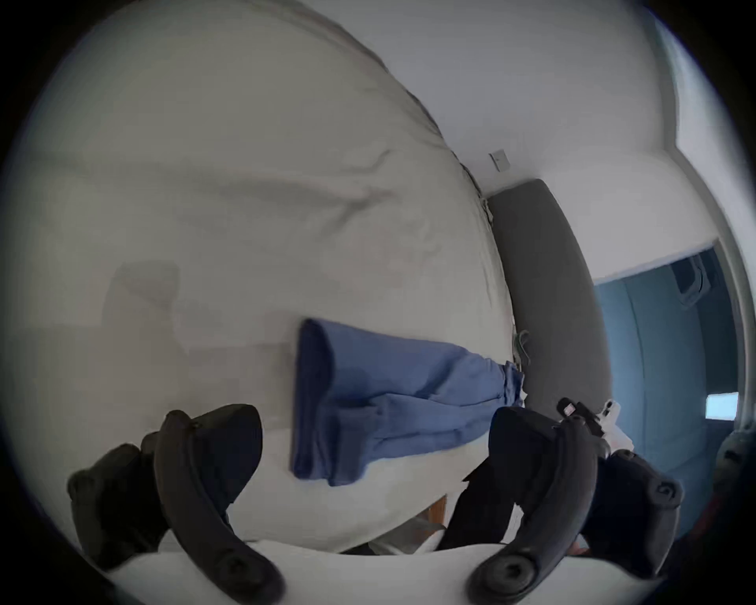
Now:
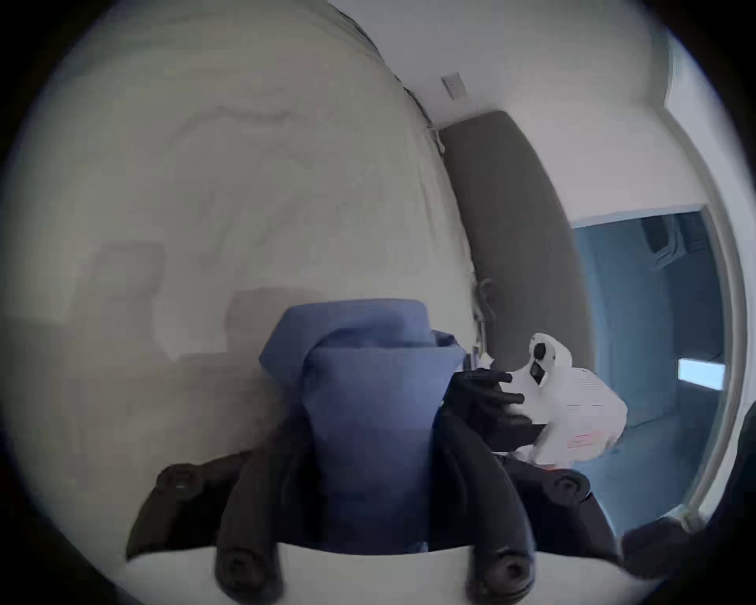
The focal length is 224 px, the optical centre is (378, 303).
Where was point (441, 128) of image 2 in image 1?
[489, 197]
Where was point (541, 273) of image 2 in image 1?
[568, 322]
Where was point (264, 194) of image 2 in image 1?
[441, 297]
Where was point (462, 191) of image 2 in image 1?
[506, 255]
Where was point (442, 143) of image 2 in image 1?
[490, 212]
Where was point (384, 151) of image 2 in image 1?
[463, 251]
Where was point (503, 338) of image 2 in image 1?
[537, 377]
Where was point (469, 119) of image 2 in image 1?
[511, 187]
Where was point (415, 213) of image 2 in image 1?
[478, 288]
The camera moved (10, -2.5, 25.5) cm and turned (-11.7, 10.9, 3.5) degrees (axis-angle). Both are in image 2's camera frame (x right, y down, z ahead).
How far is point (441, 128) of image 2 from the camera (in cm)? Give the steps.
Match in image 1: (489, 197)
Lens distortion: too large to triangulate
Estimated depth ≈ 109.3 cm
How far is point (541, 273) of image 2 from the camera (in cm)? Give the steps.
Match in image 1: (568, 322)
Lens distortion: too large to triangulate
Estimated depth ≈ 75.2 cm
